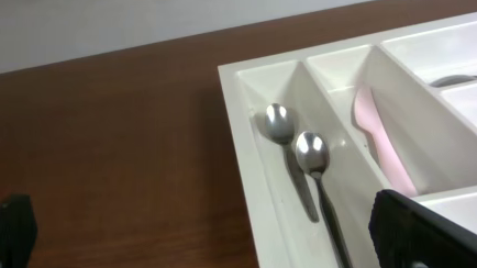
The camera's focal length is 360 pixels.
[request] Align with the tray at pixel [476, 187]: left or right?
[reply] Right.
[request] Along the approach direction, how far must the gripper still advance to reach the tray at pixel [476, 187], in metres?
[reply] About 0.101 m.
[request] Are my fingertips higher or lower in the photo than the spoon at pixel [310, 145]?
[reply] Lower.
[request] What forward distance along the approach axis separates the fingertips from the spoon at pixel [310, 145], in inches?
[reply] About 7.3 in.
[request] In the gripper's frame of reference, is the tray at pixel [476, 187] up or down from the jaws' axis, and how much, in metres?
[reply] Down 0.083 m.
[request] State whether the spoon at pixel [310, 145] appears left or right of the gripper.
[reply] Right.
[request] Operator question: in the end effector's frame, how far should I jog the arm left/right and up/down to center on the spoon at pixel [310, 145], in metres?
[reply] Right 0.091 m; down 0.111 m.
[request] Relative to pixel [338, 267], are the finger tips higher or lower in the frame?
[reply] Higher.
